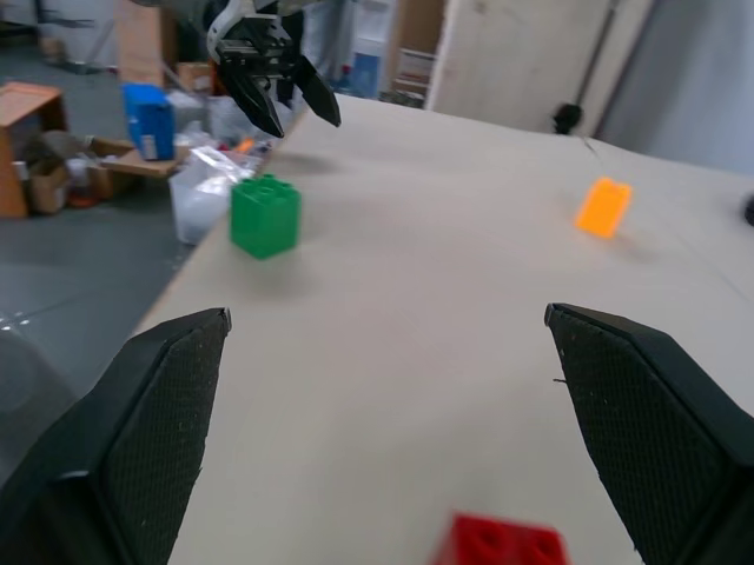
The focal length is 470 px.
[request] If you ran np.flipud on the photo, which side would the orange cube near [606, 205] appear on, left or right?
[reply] right
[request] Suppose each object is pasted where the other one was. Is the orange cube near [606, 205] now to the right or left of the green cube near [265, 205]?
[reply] left
